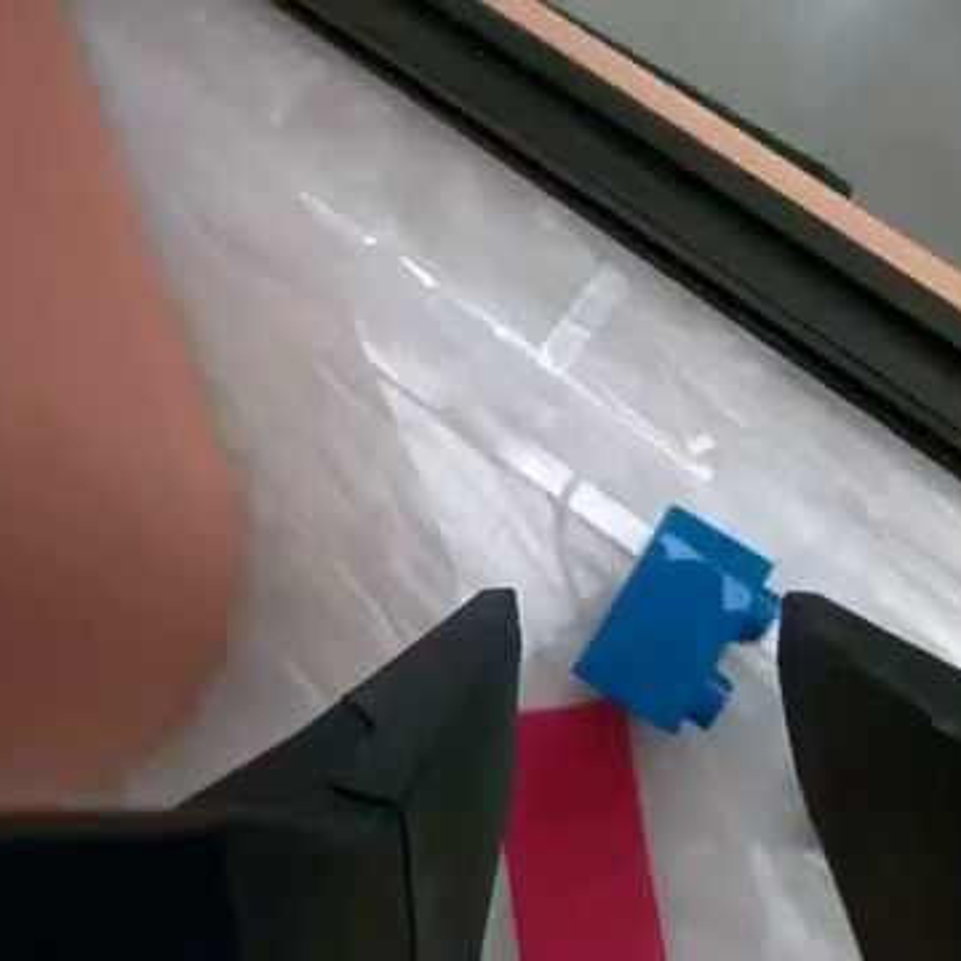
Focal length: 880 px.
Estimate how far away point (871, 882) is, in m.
0.09
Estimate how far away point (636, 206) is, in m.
0.18
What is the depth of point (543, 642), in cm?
17.3
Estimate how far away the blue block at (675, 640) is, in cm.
14.3
